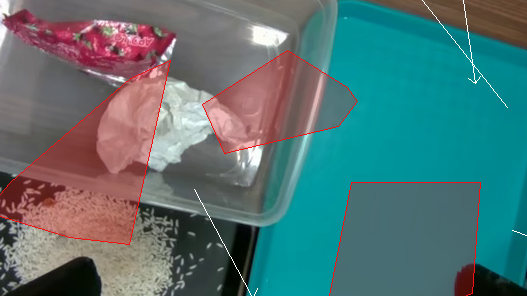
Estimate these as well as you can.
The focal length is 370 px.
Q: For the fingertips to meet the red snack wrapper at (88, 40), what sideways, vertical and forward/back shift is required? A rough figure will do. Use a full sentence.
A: In the tool frame, the red snack wrapper at (88, 40) is offset from the fingertips by 16cm to the left, 1cm up and 25cm forward.
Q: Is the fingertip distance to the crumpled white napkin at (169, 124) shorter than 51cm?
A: yep
